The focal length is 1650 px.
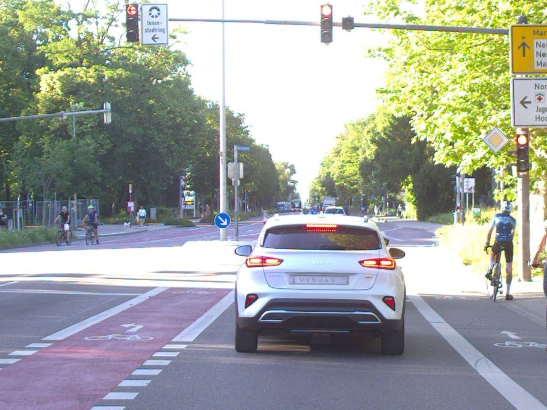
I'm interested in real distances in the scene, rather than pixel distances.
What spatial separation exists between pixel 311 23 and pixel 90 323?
50.0ft

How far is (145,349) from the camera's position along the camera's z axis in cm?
1790

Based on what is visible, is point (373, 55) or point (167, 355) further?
point (373, 55)

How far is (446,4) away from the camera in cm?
4049

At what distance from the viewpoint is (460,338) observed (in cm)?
2020

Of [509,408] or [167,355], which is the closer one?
[509,408]

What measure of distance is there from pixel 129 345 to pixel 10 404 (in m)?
5.69

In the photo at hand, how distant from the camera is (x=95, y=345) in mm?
18471

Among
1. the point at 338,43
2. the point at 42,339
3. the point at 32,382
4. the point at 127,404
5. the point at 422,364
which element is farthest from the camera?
the point at 338,43

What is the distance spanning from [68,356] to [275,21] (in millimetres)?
19492

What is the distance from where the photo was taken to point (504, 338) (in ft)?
66.5

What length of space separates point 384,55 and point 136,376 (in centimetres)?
2498

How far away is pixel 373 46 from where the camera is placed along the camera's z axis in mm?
38981

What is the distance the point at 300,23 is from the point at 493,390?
22.1 metres

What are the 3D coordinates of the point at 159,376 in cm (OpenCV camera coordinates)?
(-104, 155, 1506)

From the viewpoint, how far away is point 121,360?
54.6 ft

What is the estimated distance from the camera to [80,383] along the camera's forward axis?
14431 mm

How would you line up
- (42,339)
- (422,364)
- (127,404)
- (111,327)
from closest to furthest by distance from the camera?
(127,404) → (422,364) → (42,339) → (111,327)

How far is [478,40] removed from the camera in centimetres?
3885

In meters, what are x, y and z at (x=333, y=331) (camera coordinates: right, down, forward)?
(0.62, 1.30, 17.11)

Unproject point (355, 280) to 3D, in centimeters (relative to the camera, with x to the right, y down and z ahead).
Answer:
(84, 77, 1694)

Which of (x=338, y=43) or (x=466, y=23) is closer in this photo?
(x=338, y=43)

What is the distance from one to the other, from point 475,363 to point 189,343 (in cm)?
348
